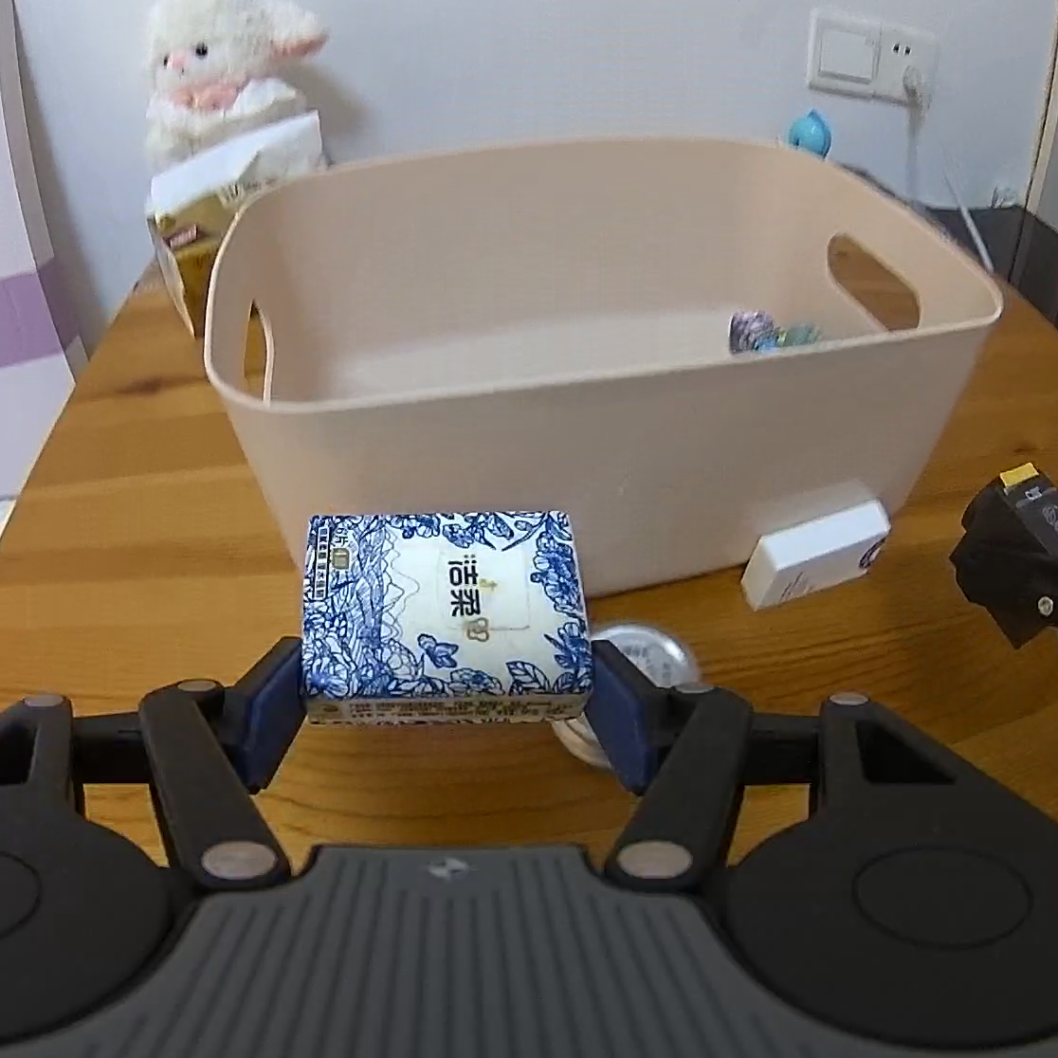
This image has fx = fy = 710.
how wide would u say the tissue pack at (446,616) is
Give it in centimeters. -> That'd be about 5.9 cm.
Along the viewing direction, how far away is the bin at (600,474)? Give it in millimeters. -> Looks like 207 mm.
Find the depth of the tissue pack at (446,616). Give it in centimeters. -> 14.3 cm from the camera.
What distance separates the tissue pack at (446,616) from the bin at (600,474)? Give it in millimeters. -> Close to 84 mm.
